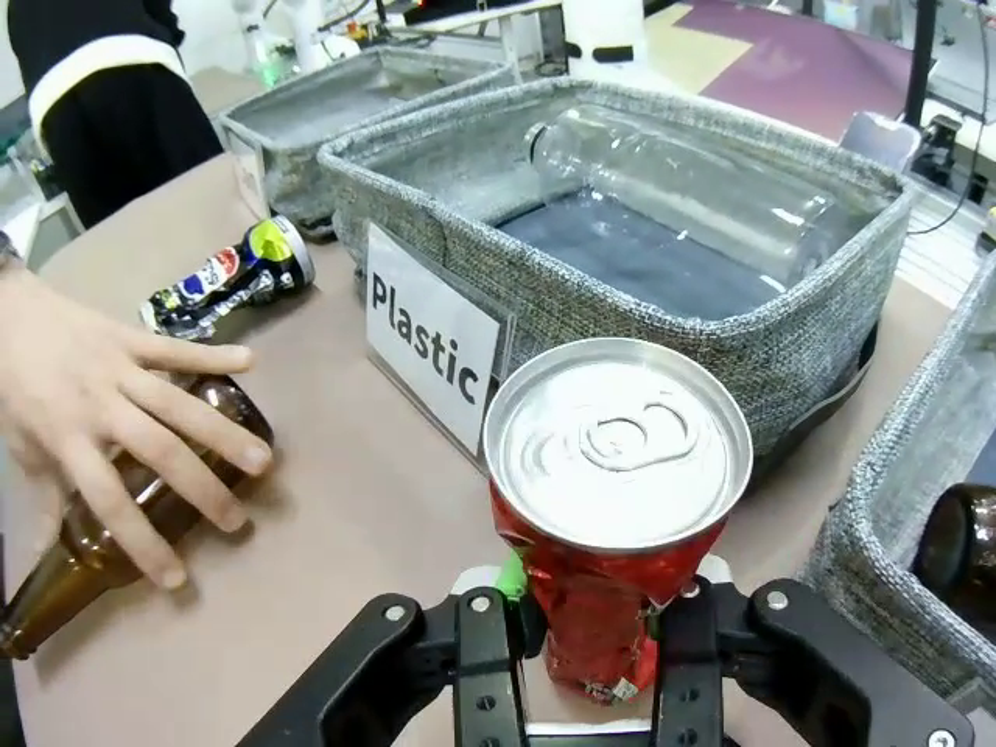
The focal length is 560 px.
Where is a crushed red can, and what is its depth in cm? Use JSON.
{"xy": [620, 452], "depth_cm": 10.1}
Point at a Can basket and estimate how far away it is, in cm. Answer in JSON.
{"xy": [375, 86], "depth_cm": 63.0}
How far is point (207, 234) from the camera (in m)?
0.484
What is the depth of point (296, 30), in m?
1.375
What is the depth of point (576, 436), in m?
0.104
